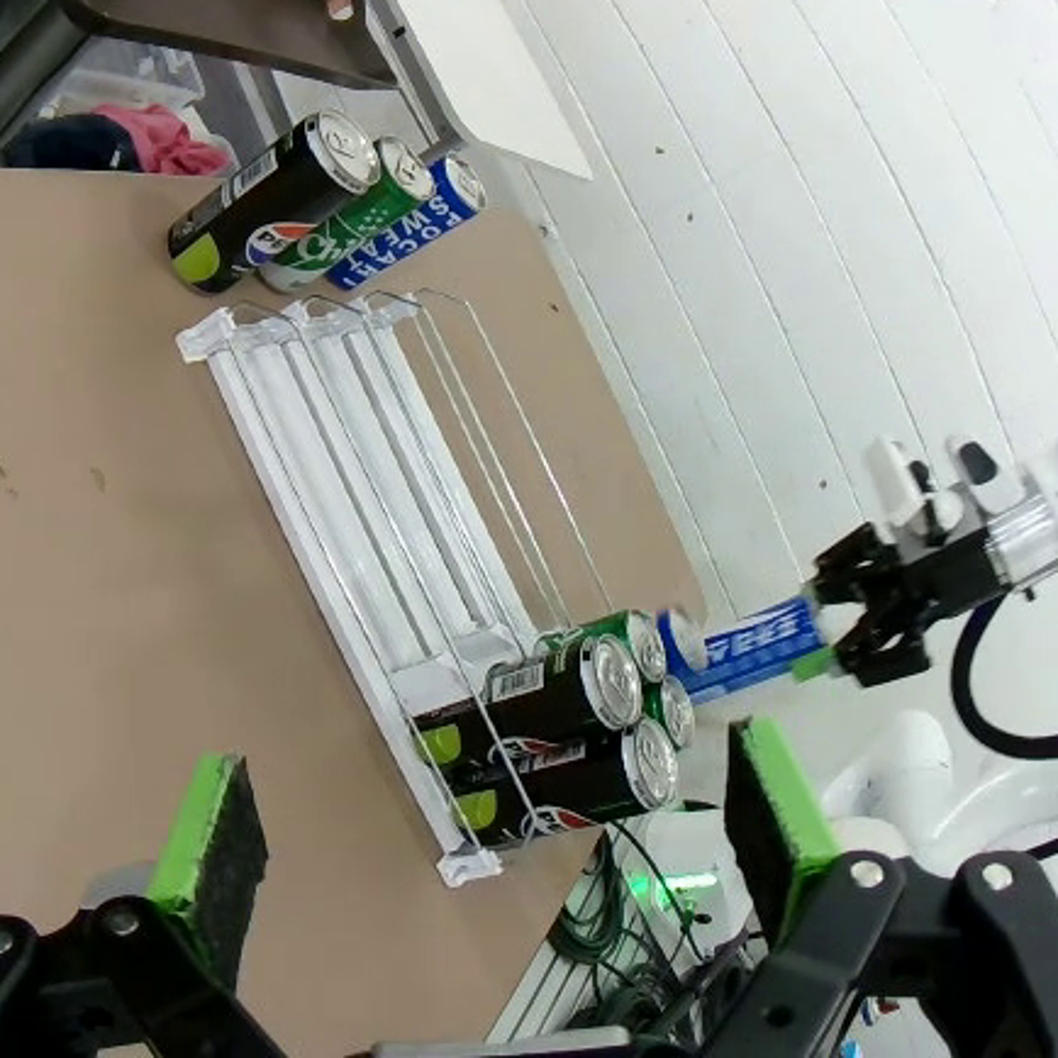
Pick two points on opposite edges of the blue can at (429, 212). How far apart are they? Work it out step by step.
Actual span ≈ 12.8 cm
Opposite edges: (356, 287), (473, 169)
Apparent span = sqrt((473 - 356)^2 + (287 - 169)^2) = 166 px
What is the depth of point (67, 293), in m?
0.429
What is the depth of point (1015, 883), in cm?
9.5
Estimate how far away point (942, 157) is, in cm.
175.0
